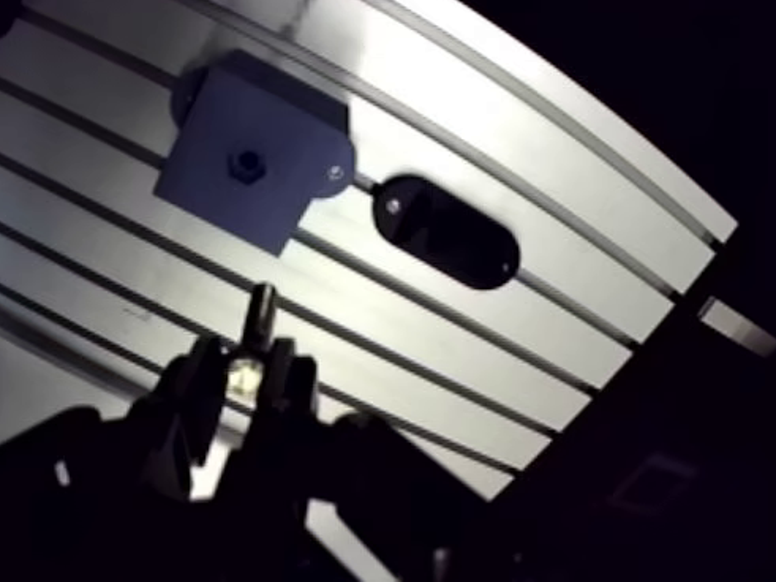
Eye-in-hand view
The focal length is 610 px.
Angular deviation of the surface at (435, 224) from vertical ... 75 degrees
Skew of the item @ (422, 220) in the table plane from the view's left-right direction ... 32 degrees
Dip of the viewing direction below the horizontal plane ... 61 degrees
